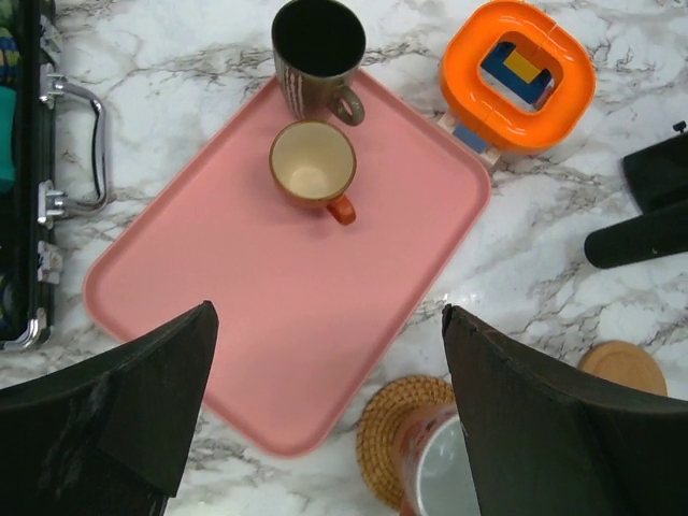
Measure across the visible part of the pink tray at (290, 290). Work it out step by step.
Actual span: about 22.0 cm
Edges: (188, 165), (401, 327)
Span in pixels = sqrt((401 - 188)^2 + (327 - 165)^2) = 268 px
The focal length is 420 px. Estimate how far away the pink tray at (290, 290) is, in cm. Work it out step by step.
Distance from the camera = focal length * actual span / span in pixels = 420 * 22.0 / 268 = 34.5 cm
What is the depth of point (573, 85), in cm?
36.3
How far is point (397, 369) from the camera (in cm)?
35.1
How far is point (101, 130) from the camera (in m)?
0.340
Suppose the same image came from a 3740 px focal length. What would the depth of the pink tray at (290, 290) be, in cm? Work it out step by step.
Distance from the camera = focal length * actual span / span in pixels = 3740 * 22.0 / 268 = 307.0 cm
